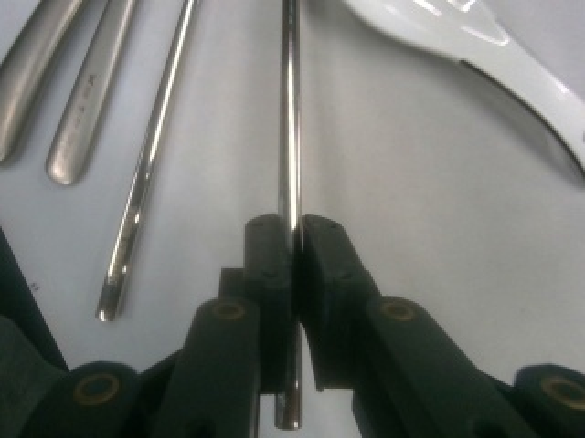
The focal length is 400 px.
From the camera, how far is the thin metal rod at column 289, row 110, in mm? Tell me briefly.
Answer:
114 mm, roughly.
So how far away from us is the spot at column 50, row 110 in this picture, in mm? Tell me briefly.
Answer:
It's roughly 130 mm from the lens.
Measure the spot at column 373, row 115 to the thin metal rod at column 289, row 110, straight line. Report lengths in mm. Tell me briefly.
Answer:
The distance is about 42 mm.
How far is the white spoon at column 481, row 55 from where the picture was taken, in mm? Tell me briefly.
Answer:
The camera is 136 mm from the white spoon at column 481, row 55.
